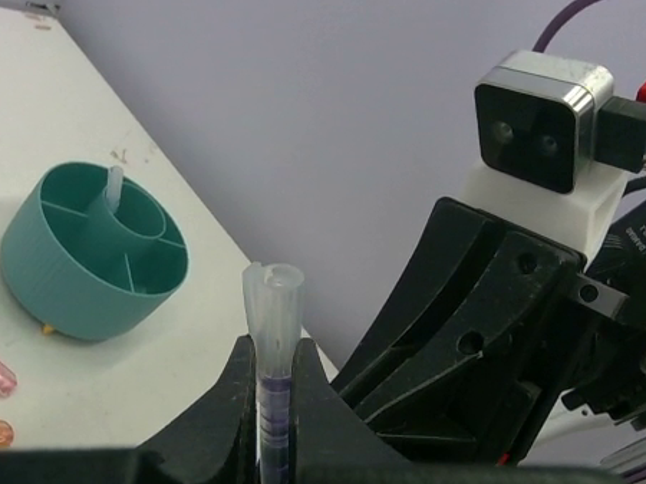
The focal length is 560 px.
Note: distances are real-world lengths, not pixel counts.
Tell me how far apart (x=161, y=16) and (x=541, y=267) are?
0.799 metres

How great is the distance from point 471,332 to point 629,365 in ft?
0.523

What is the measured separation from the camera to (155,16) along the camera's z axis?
84.3 cm

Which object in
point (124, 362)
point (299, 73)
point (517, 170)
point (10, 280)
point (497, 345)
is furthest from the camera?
point (299, 73)

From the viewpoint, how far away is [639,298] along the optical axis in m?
0.246

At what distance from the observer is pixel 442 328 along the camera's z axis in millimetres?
190

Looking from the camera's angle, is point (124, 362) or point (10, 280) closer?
point (10, 280)

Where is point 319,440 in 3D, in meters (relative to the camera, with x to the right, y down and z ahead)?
(-0.001, 0.028, 0.077)

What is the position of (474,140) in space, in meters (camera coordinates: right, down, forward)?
(0.193, -0.129, 0.734)

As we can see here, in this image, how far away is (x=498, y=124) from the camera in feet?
0.696

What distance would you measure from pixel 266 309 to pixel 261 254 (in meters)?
0.737

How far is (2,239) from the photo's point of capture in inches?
18.63

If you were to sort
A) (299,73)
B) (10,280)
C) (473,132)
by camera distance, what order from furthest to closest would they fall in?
(299,73) → (473,132) → (10,280)

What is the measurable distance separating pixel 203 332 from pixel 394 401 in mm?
485

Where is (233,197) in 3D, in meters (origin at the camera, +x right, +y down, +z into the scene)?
(-0.137, -0.067, 0.858)

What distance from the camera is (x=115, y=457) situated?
3.5 cm

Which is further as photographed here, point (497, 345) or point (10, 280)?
point (10, 280)

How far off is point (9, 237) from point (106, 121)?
1.131 feet

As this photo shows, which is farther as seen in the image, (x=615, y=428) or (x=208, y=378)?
(x=615, y=428)

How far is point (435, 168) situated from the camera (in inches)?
29.75

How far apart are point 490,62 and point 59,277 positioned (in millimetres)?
555

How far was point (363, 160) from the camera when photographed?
784 millimetres

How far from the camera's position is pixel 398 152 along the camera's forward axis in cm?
76.8
